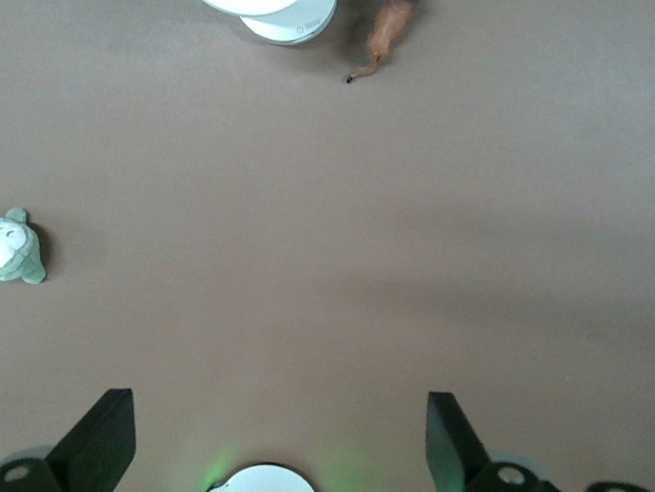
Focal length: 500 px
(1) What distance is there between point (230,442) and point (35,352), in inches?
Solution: Roughly 11.9 inches in a straight line.
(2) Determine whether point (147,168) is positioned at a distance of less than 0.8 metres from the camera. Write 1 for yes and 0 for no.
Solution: 1
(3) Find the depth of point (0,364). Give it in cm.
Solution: Somewhere near 68.6 centimetres.
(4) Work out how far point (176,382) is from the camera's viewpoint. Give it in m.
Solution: Looks like 0.690 metres.
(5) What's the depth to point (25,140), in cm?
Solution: The camera is 60.3 centimetres from point (25,140).
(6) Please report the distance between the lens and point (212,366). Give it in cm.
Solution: I'd say 68.2 centimetres.
